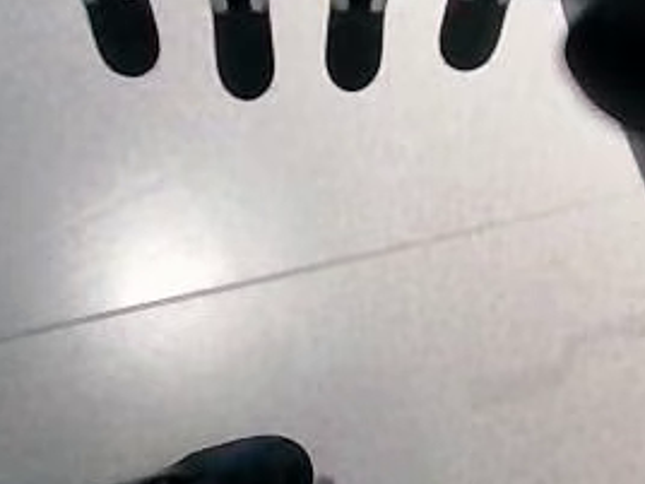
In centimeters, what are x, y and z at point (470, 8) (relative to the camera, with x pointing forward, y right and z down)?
(18.0, 3.4, -5.2)

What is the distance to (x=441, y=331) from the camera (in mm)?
672

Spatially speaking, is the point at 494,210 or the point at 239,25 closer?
the point at 239,25

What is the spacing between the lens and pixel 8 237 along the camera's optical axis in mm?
643

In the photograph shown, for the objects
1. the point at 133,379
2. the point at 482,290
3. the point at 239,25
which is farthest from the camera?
the point at 482,290

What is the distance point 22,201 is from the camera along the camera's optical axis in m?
0.655

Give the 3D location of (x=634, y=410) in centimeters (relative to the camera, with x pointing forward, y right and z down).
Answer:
(67.4, 28.4, 15.3)

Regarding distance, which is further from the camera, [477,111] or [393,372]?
[477,111]

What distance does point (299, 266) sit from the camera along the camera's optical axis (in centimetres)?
67.1

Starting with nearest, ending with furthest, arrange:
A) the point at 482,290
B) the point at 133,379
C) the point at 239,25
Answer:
the point at 239,25 < the point at 133,379 < the point at 482,290

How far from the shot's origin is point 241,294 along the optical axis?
0.655 m

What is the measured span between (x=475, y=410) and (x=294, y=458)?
16.8 cm

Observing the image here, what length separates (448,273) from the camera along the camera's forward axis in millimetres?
693

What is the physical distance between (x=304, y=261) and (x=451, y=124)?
0.666 ft

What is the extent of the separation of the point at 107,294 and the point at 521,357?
367 mm

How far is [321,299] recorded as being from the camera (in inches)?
26.17

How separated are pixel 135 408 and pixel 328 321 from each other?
0.584 feet

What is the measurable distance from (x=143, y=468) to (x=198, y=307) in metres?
0.142

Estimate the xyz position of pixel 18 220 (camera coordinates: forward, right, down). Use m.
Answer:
(0.649, -0.255, -0.017)

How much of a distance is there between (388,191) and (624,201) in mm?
238

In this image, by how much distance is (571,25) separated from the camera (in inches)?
3.04

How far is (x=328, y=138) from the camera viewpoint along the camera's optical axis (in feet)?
2.356

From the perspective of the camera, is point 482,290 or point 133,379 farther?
point 482,290
